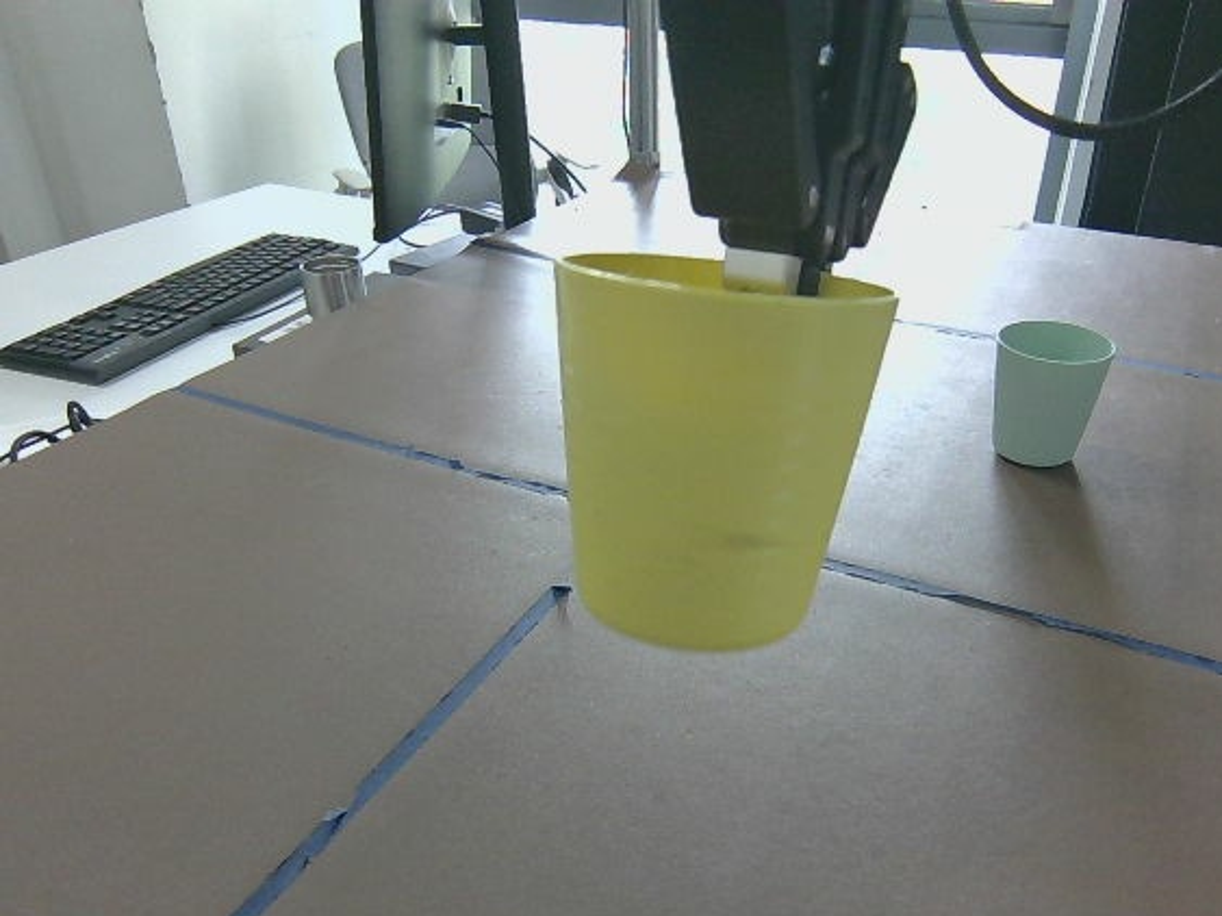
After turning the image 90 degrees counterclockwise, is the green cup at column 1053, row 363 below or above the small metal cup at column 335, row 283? above
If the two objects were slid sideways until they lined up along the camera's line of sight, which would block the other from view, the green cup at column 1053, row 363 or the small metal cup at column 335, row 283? the green cup
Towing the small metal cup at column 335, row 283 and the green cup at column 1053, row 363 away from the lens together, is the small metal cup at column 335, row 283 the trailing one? no
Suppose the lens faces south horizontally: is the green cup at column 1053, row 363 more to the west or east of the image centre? west
